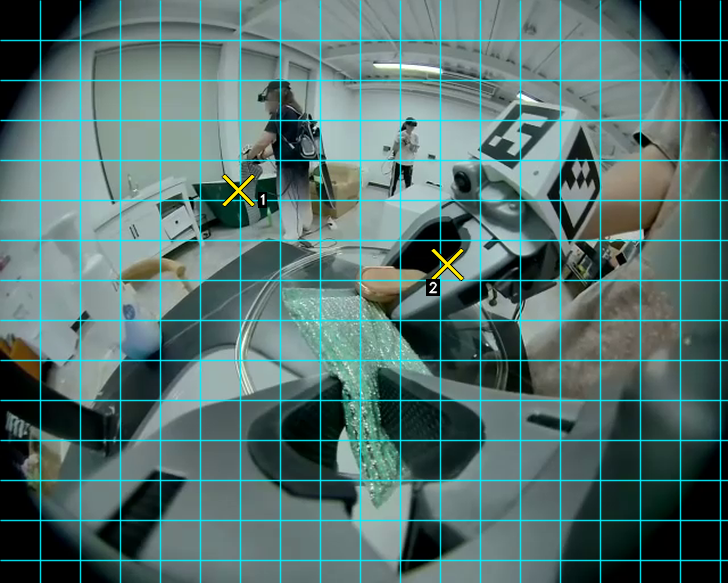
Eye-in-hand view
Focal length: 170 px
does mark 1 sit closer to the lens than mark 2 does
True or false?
False.

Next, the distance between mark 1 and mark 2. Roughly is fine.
~231 centimeters.

